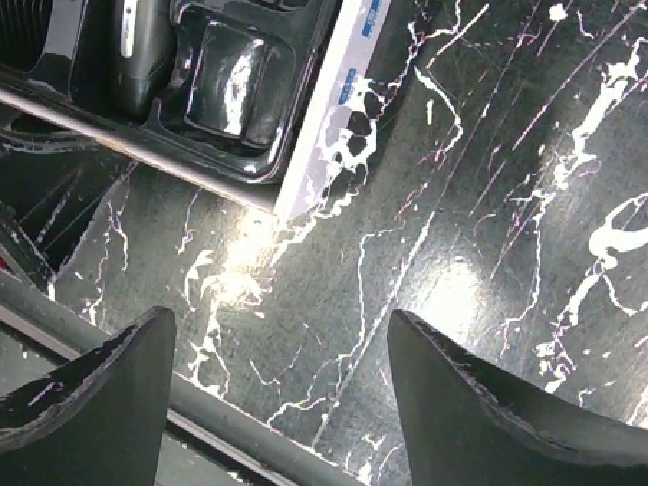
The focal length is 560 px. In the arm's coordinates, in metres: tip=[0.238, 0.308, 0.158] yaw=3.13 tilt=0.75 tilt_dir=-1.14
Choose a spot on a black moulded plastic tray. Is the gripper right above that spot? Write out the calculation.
Black moulded plastic tray: at (255, 6)
Where the gripper would land: (387, 226)
Gap right in the image ≈ -0.045 m
Gap up in the image ≈ 0.096 m
Image right, in the arm's axes = (cos(yaw), sin(yaw)) = (cos(3.13), sin(3.13)) = (-1.000, 0.012)
Image up, in the arm's axes = (-sin(yaw), cos(yaw)) = (-0.012, -1.000)
Move = gap right × image right + gap up × image up = -0.045 × (-1.000, 0.012) + 0.096 × (-0.012, -1.000) = (0.044, -0.097) m
New position = tip + move = (0.238, 0.308) + (0.044, -0.097) = (0.282, 0.211) m
Distance to move = √(0.044² + (-0.097)²) = 0.107 m
Lined up (within 0.02 m)? 0.107 ≥ 0.02, so no
